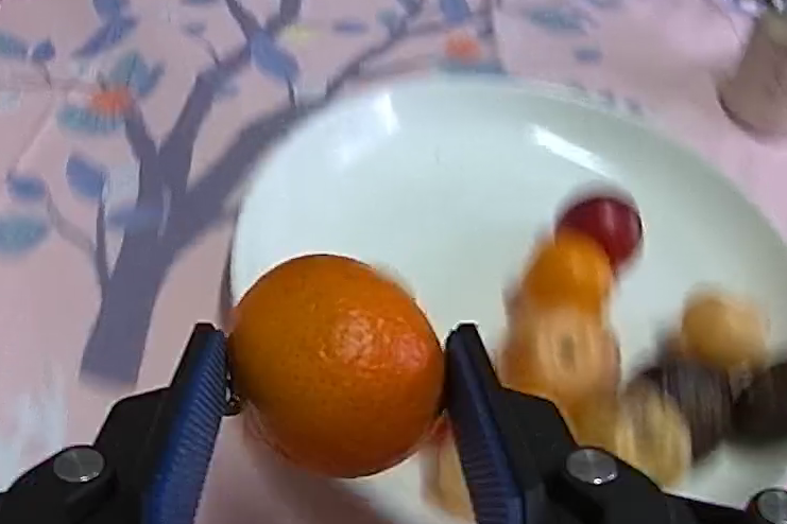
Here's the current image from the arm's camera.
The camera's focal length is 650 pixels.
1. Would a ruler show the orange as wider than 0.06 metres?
nope
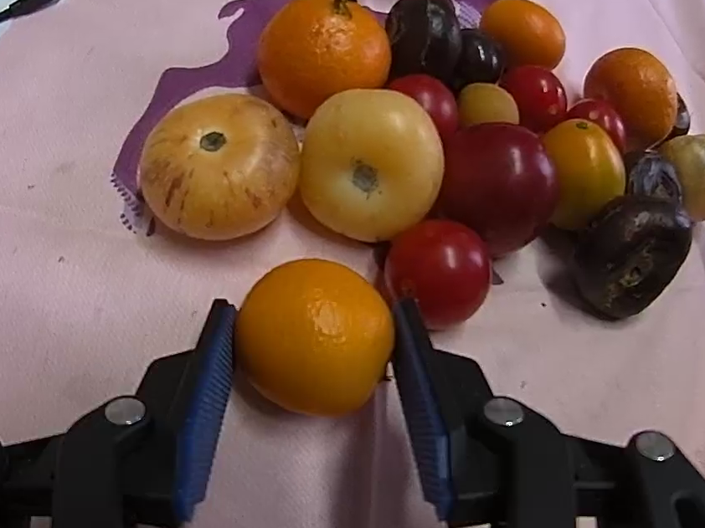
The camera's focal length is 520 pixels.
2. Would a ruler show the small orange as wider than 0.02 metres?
yep
